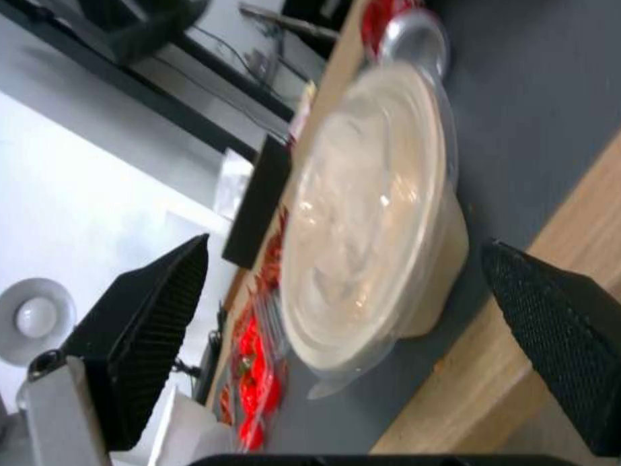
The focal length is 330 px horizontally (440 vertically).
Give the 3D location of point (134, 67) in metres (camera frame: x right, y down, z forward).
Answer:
(-0.509, -0.359, 0.939)

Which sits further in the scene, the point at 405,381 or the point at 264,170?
the point at 264,170

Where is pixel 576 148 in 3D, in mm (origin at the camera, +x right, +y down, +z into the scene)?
(115, -27, 137)

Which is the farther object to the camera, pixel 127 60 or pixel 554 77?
pixel 127 60

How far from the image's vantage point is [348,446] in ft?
0.745

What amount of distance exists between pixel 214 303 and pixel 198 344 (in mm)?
143

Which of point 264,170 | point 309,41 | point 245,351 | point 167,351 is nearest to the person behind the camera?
point 167,351

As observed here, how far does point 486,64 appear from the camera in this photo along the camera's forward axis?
211 mm

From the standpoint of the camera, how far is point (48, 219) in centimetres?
83.0

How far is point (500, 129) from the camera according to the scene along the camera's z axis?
7.14 inches

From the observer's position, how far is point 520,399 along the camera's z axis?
137 millimetres

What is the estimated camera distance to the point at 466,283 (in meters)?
0.172

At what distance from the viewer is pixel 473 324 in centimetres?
16.0

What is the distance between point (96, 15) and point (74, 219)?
1.231 feet

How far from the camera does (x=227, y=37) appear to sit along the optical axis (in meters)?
2.495

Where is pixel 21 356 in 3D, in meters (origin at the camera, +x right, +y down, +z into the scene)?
(-0.527, 0.169, 0.600)

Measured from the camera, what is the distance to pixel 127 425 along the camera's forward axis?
7.6 centimetres

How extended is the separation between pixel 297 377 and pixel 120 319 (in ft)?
0.915

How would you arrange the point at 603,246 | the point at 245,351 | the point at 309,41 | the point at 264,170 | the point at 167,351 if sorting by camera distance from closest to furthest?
the point at 167,351 → the point at 603,246 → the point at 245,351 → the point at 264,170 → the point at 309,41

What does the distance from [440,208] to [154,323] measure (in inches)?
4.36

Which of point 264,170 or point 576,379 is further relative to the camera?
point 264,170

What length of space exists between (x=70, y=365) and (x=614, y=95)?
195mm
